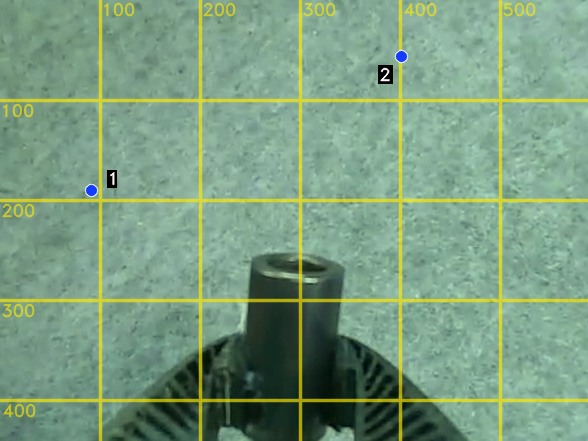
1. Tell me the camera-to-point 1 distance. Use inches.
About 9.5 in from the camera.
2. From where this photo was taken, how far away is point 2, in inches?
Maybe 9.3 in.
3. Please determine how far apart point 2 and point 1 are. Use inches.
About 5.4 in, straight-line.
